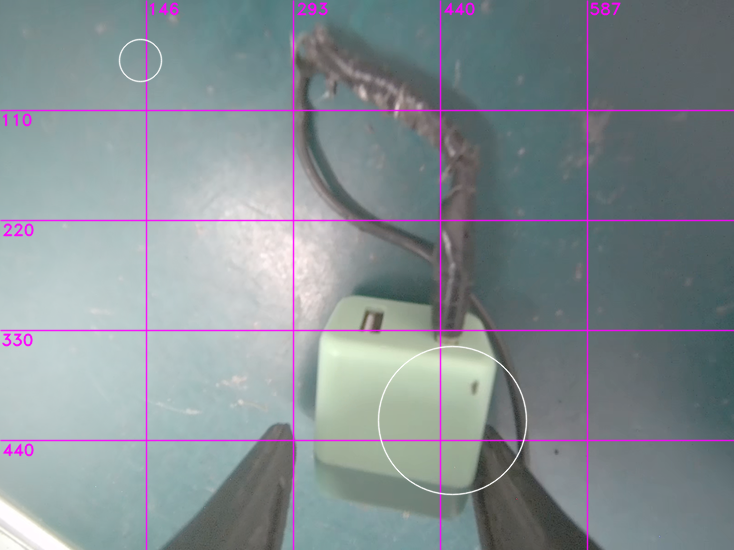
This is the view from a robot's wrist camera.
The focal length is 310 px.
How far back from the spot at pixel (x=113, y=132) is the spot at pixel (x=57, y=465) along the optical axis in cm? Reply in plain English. With the spot at pixel (x=113, y=132) set to zero depth, the spot at pixel (x=57, y=465) sits at 4.4 cm.
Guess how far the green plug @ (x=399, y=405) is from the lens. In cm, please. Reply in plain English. The distance between the camera and the green plug @ (x=399, y=405) comes out to 7.1 cm.
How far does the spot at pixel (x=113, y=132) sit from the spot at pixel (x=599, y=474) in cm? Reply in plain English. The segment joining the spot at pixel (x=599, y=474) and the spot at pixel (x=113, y=132) has a length of 17.7 cm.
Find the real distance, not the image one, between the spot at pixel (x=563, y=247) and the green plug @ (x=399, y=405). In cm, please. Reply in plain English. A straight line from the spot at pixel (x=563, y=247) to the green plug @ (x=399, y=405) would be 5.8 cm long.
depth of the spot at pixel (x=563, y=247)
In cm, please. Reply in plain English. The spot at pixel (x=563, y=247) lies at roughly 8.1 cm from the camera.
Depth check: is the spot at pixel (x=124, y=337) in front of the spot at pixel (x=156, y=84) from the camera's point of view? No
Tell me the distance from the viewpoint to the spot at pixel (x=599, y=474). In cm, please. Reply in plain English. The spot at pixel (x=599, y=474) has a depth from the camera of 9.9 cm.
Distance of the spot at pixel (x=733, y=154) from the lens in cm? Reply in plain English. The distance between the camera and the spot at pixel (x=733, y=154) comes out to 7.0 cm.
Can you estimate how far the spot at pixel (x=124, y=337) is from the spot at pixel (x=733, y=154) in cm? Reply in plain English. The distance of the spot at pixel (x=733, y=154) from the spot at pixel (x=124, y=337) is about 18.1 cm.
